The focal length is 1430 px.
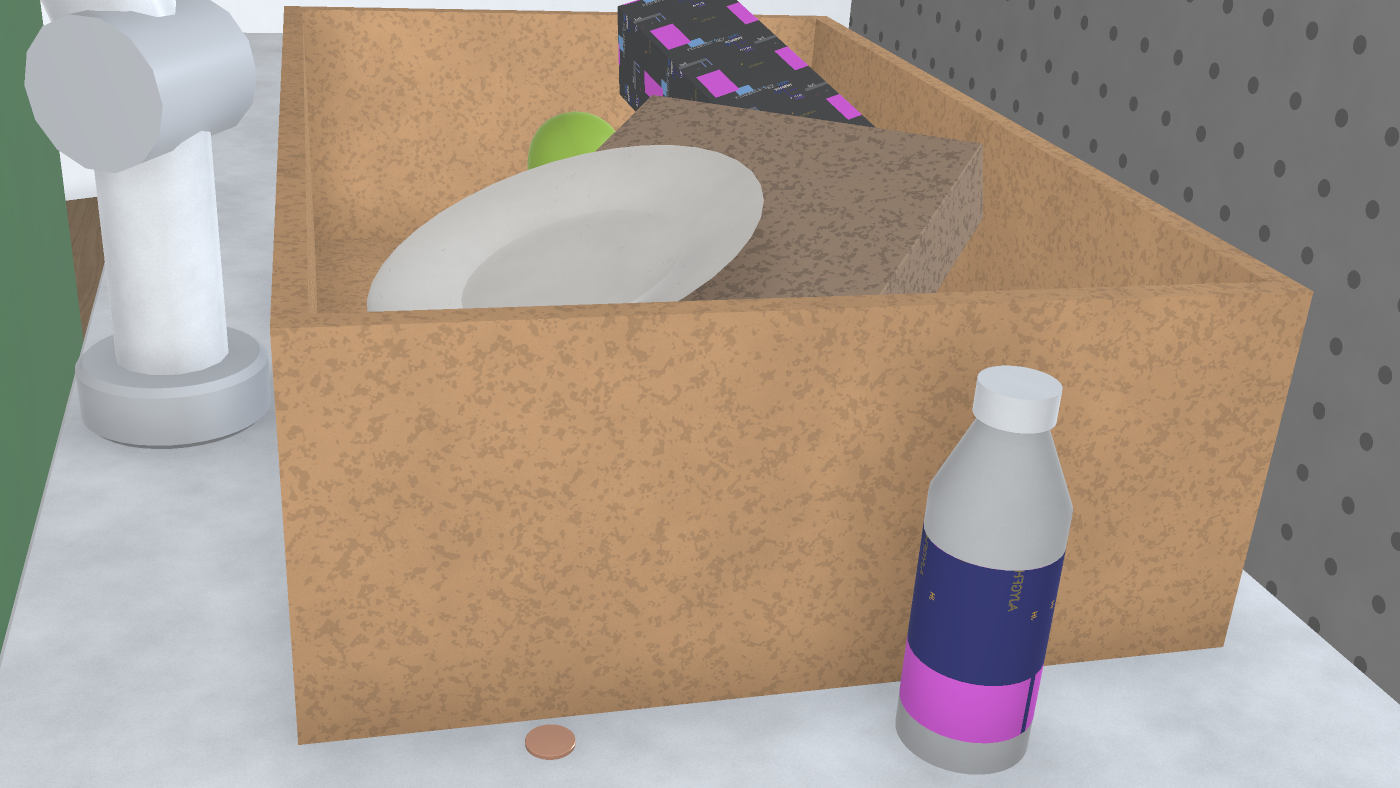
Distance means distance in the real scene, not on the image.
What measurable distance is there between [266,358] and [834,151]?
330 millimetres

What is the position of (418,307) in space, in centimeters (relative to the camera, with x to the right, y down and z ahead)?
(-12.6, -3.9, 64.1)

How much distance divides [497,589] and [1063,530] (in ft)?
0.686

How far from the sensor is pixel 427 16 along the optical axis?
101.1 cm

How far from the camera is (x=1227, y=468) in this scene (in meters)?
0.598

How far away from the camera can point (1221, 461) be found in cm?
59.6

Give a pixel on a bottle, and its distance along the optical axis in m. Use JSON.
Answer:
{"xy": [987, 580], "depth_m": 0.514}

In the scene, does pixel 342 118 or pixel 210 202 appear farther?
pixel 342 118

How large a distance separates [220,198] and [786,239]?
2.100ft

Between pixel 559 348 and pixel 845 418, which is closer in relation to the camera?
pixel 559 348

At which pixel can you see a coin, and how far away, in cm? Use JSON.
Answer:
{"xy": [550, 742], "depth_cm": 54.9}

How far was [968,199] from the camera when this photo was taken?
714 mm

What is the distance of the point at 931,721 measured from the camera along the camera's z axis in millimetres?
547

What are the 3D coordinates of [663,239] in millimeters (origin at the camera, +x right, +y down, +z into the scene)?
(-17, -71, 653)

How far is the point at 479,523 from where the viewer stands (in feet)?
1.709

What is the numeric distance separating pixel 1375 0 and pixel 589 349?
2.582 feet

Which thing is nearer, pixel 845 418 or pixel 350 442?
pixel 350 442

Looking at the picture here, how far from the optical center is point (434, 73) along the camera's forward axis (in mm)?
1029

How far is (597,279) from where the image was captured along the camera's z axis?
0.637 meters
